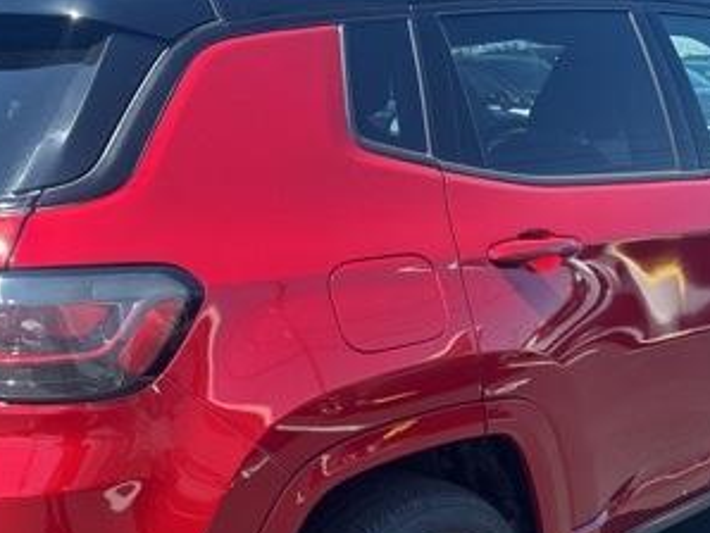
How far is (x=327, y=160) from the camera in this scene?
2150 millimetres

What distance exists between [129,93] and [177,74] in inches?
3.9

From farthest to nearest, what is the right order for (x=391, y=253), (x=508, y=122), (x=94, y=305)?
(x=508, y=122), (x=391, y=253), (x=94, y=305)

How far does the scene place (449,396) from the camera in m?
2.21

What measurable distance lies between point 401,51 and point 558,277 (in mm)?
612

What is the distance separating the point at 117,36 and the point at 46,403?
2.27ft

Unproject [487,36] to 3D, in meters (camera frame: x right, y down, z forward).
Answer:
(0.32, -0.55, 2.70)

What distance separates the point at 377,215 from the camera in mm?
2160

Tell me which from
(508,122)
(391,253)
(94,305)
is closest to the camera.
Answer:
(94,305)

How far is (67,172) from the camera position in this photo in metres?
1.88

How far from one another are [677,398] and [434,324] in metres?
1.03

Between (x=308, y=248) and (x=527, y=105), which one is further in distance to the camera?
(x=527, y=105)

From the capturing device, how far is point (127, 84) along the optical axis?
199 cm

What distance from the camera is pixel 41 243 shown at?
5.88 feet

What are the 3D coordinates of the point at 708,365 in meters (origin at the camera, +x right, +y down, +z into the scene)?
(0.96, 0.27, 2.97)

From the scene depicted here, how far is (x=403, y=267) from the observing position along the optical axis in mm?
2160

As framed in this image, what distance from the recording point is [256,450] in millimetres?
1895

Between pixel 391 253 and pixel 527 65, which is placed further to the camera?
pixel 527 65

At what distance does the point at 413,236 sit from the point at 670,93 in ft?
4.16

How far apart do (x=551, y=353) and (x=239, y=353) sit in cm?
86

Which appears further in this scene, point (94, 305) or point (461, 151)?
point (461, 151)

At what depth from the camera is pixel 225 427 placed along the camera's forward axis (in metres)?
1.86

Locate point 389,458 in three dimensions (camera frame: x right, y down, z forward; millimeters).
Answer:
(69, 383, 2155)
